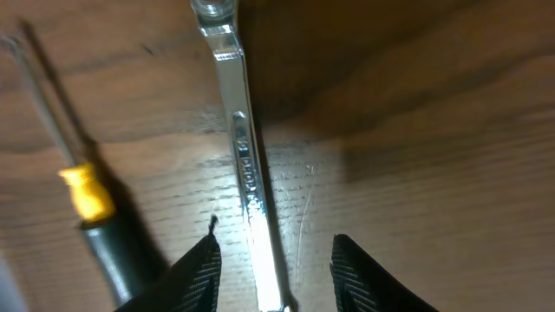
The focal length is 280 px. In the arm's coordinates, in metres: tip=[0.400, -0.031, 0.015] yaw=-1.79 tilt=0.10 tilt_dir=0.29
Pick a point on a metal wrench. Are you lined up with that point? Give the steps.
Metal wrench: pixel (231, 81)
Going straight down, the gripper lands at: (278, 212)
Offset right in the picture ≈ -0.017 m
Offset up in the picture ≈ 0.056 m
Picture right, in the arm's axes = (cos(yaw), sin(yaw)) = (cos(-1.79), sin(-1.79)) = (-0.217, -0.976)
Picture up, in the arm's axes = (-sin(yaw), cos(yaw)) = (0.976, -0.217)
Move = offset right × picture right + offset up × picture up = -0.017 × (-0.217, -0.976) + 0.056 × (0.976, -0.217) = (0.058, 0.004) m
Target = tip + move = (0.400, -0.031) + (0.058, 0.004) = (0.458, -0.027) m
Distance to move = √(0.058² + 0.004²) = 0.058 m
Lined up (within 0.02 m)? 0.058 ≥ 0.02, so no
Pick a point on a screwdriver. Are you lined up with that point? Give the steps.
Screwdriver: pixel (114, 246)
Going straight down, the gripper lands at: (278, 212)
Offset right in the picture ≈ -0.068 m
Offset up in the picture ≈ -0.012 m
Picture right, in the arm's axes = (cos(yaw), sin(yaw)) = (cos(-1.79), sin(-1.79)) = (-0.217, -0.976)
Picture up, in the arm's axes = (-sin(yaw), cos(yaw)) = (0.976, -0.217)
Move = offset right × picture right + offset up × picture up = -0.068 × (-0.217, -0.976) + (-0.012) × (0.976, -0.217) = (0.003, 0.069) m
Target = tip + move = (0.400, -0.031) + (0.003, 0.069) = (0.403, 0.038) m
Distance to move = √(0.003² + 0.069²) = 0.069 m
Lined up (within 0.02 m)? 0.069 ≥ 0.02, so no
